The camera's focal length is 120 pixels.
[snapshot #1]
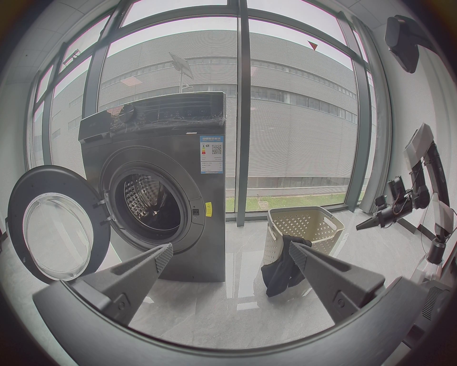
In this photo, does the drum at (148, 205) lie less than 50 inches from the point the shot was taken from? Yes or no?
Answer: yes
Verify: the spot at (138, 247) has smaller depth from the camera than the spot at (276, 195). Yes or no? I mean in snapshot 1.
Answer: yes
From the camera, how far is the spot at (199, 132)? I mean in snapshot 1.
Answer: 12.8 inches
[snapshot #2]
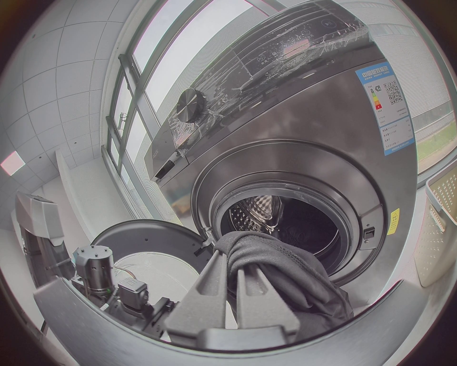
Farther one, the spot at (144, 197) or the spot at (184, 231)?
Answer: the spot at (144, 197)
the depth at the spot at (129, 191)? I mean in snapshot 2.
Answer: 107.9 inches
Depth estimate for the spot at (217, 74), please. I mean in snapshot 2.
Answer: 5.8 inches
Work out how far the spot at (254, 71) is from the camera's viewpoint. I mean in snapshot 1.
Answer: 30.2 inches
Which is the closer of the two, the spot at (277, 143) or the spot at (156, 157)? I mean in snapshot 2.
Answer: the spot at (277, 143)
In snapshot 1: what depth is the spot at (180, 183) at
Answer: 14.8 inches
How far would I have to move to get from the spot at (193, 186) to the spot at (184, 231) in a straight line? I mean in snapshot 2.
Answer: 5.4 inches
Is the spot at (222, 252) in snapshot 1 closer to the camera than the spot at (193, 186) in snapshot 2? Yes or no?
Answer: no
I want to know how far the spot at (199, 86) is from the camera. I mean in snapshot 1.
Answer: 31.5 inches
